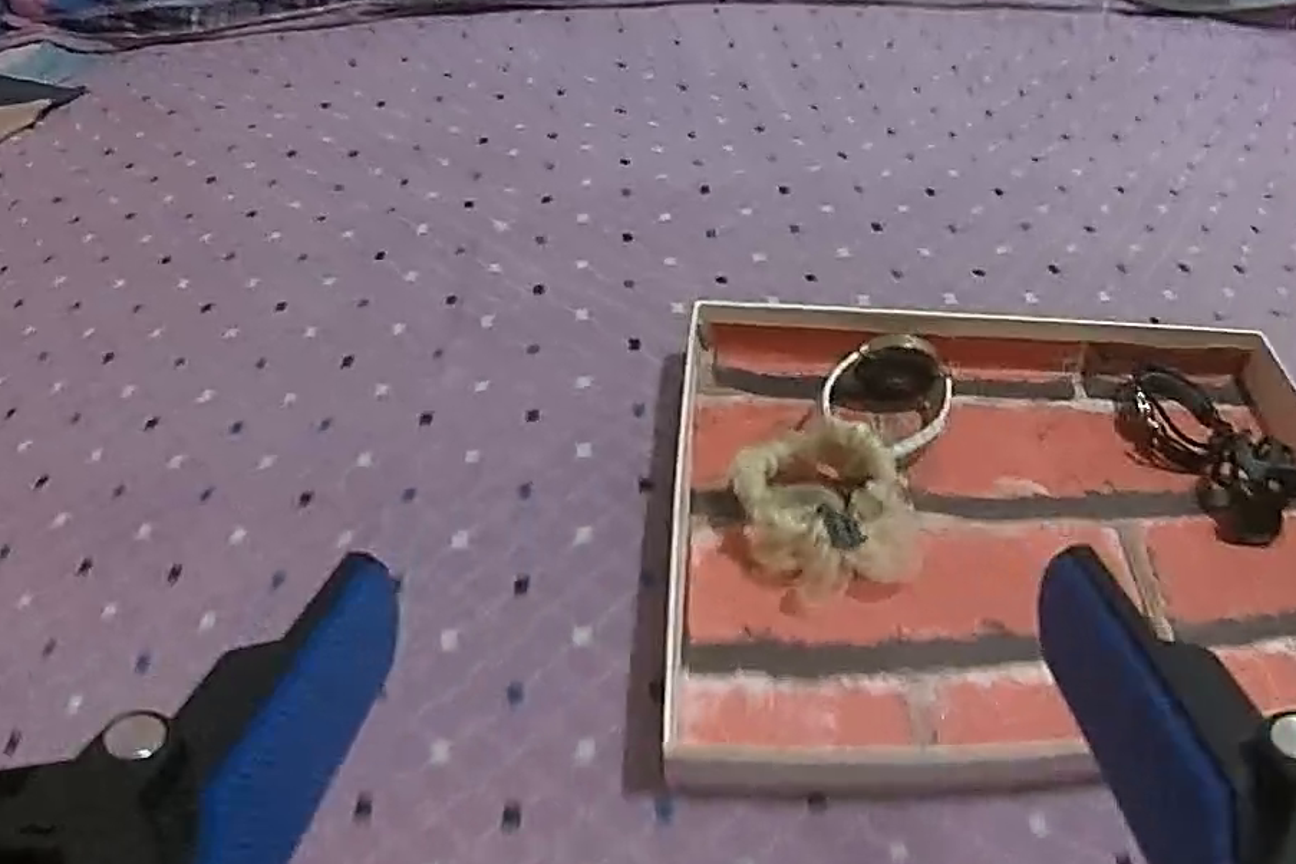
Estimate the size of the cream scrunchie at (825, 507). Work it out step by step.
True size ≈ 6.8 cm
Edges: (747, 530), (903, 486)
Size in the image = √((903 − 747)² + (530 − 486)²) = 162 px
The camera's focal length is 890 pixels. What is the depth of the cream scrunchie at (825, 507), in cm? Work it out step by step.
Distance = focal length × true size / size in the image = 890 × 6.8 / 162 = 37.4 cm
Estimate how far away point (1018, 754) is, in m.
0.254
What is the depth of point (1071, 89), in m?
0.808
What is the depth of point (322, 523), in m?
0.362
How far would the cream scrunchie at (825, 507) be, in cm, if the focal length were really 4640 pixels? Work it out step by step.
Distance = focal length × true size / size in the image = 4640 × 6.8 / 162 = 194.8 cm
